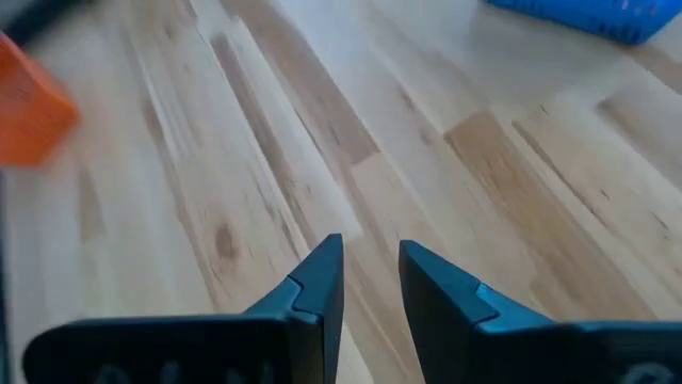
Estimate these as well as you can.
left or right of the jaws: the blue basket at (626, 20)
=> Right
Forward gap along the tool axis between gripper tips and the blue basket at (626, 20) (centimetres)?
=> 15.2 cm
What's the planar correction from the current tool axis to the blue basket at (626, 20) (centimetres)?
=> 17.0 cm right, 8.2 cm up
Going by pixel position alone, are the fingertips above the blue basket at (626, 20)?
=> No
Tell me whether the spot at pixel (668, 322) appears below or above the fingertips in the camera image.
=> Below
